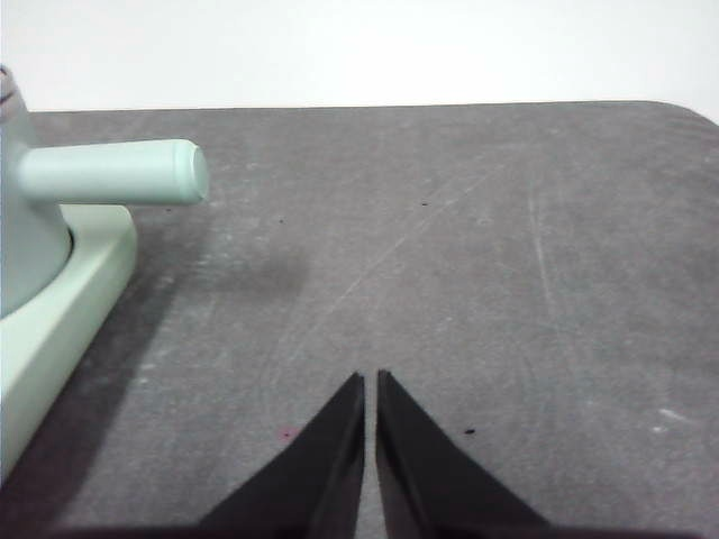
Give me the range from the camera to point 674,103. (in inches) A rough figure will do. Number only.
27
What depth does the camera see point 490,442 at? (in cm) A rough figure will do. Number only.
24
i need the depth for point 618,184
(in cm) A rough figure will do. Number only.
48
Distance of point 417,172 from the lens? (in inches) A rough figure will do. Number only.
20
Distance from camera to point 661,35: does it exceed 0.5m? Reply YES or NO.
YES.
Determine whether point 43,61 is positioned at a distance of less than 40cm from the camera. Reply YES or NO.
NO.
